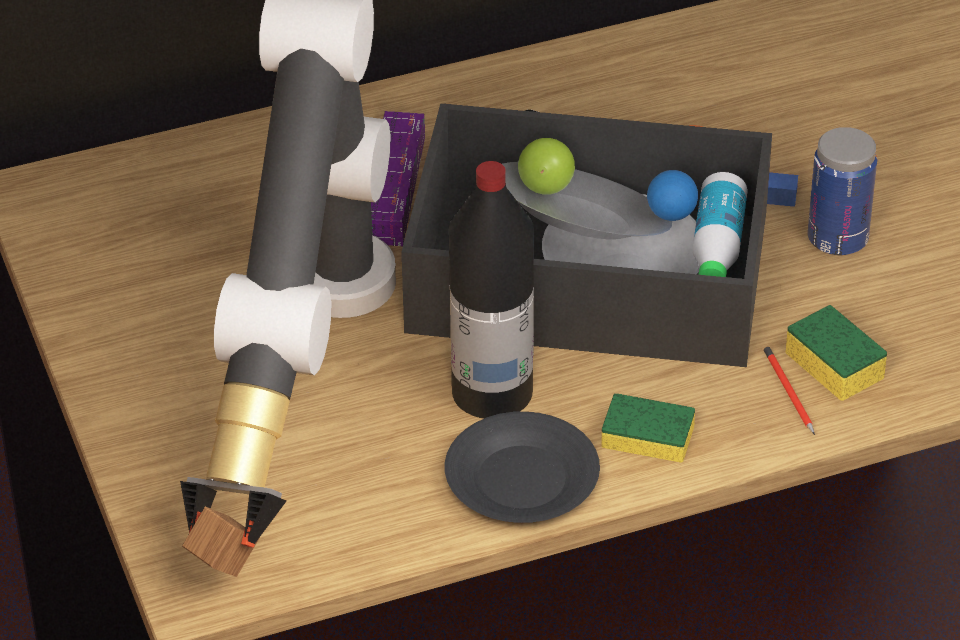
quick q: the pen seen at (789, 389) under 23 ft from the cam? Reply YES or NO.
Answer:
YES
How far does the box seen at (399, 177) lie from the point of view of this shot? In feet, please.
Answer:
11.2
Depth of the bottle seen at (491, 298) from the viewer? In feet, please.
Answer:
10.0
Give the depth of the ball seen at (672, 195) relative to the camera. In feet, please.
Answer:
10.7
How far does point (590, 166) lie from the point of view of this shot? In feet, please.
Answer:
11.1
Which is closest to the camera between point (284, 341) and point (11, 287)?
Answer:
point (284, 341)
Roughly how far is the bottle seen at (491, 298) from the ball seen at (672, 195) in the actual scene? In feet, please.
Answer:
1.0
